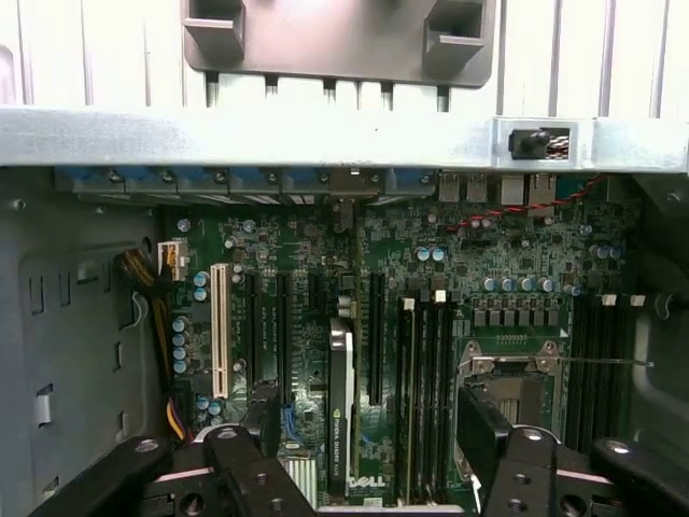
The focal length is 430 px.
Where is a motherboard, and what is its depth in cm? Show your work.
Position in the image: (374, 307)
Opposite edges: (175, 375), (587, 334)
Span in pixels = √((587 - 175)² + (375 - 334)²) = 414 px
Real span ≈ 28.4 cm
Depth = focal length × real span / span in pixels = 430 × 28.4 / 414 = 29.5 cm
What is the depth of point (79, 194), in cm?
17.0
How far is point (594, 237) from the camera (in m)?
0.295
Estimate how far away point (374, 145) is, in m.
0.130
